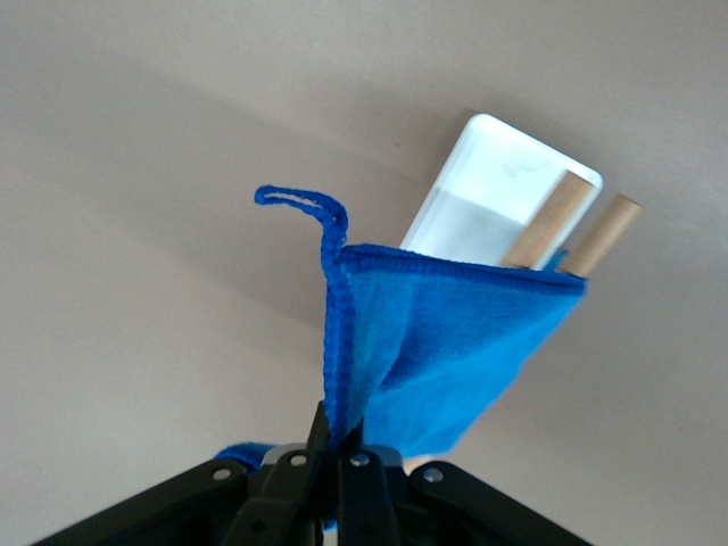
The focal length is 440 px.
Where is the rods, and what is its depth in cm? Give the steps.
Location: (551, 222)
Edge pixels: (516, 266), (581, 178)
Span in the image = sqrt((581 - 516)**2 + (266 - 178)**2) = 109 px
Actual span ~ 4.9 cm
Distance from the camera = focal length * actual span / span in the image = 440 * 4.9 / 109 = 19.8 cm
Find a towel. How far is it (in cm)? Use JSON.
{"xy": [455, 352], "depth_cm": 20.5}
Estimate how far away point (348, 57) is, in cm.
30.4
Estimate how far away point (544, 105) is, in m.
0.306
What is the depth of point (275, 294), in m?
0.388
